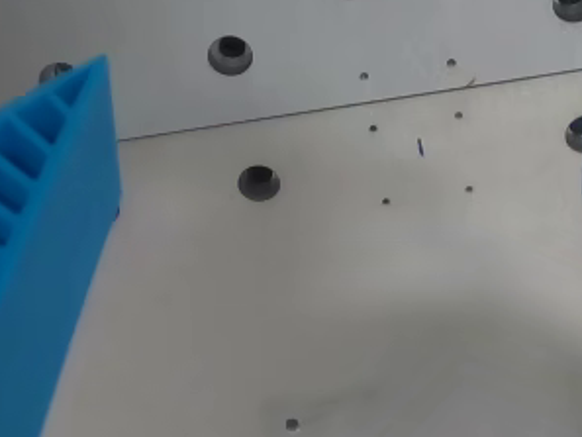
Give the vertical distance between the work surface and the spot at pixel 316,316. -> 0.000 meters
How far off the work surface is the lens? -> 0.439 meters
